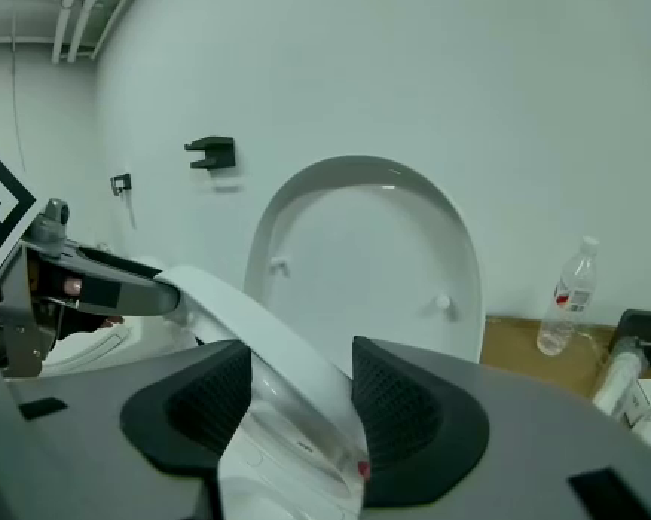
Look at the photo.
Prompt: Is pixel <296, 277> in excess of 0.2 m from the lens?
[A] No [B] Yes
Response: B

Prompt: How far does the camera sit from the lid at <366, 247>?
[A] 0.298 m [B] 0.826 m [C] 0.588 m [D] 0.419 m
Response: A

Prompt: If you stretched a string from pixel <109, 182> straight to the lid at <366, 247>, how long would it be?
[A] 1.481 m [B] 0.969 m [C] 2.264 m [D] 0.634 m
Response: C

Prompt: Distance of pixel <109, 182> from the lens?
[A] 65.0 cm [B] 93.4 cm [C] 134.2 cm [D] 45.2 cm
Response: C

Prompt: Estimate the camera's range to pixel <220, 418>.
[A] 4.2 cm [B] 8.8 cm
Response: B

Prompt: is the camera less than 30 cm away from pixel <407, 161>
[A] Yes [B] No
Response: B

